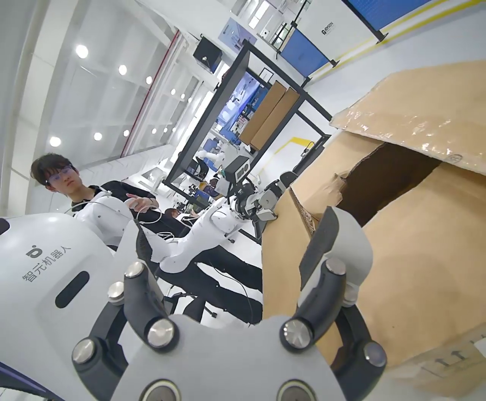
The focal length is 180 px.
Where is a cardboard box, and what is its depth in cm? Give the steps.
Position in the image: (272, 98)
Endpoints: (243, 142), (281, 84)
Apparent size = sqrt((281 - 243)**2 + (142 - 84)**2) = 69 px
True size ~ 32.2 cm
Depth = focal length * true size / apparent size = 180 * 32.2 / 69 = 84.0 cm
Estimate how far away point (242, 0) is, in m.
4.01
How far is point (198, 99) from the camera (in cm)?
537.7
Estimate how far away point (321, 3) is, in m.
2.38
